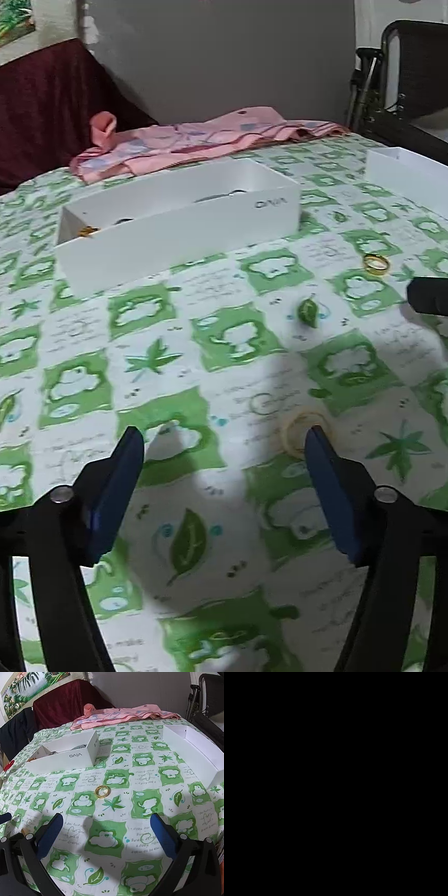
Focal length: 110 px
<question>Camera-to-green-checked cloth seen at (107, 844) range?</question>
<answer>10.8 centimeters.</answer>
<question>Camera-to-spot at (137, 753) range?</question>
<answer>21.4 centimeters.</answer>
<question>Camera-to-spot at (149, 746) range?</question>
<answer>22.8 centimeters.</answer>
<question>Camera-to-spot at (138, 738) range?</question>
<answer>26.2 centimeters.</answer>
